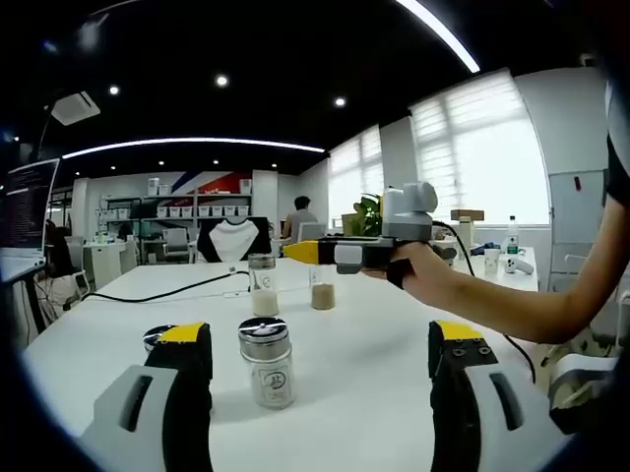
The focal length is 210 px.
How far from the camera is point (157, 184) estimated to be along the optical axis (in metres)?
3.694

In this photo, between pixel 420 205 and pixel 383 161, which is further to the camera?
pixel 383 161

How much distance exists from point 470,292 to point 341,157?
4.209 meters

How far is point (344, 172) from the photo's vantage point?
398.4 centimetres

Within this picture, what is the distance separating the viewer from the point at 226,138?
312.8cm

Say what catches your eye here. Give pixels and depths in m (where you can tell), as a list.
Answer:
- seasoning bottle (268, 362): 0.139 m
- plant (369, 211): 0.982 m
- water bottle (510, 236)
- white table (374, 344): 0.267 m

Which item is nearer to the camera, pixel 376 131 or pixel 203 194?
pixel 376 131

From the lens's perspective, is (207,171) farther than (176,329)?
Yes

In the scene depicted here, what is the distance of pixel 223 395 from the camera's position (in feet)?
0.491

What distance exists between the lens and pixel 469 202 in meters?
1.884

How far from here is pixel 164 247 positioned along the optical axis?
10.802 ft

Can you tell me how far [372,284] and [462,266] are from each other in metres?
0.457

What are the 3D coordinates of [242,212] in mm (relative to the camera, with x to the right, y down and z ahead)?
(-1905, -527, 4725)

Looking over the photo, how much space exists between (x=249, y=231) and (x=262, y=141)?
9.398 feet

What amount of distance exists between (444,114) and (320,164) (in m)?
3.247

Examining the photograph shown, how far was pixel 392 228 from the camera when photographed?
230 millimetres

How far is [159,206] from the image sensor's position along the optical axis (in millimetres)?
3858

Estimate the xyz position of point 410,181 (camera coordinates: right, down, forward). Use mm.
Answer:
(1213, -725, 2569)
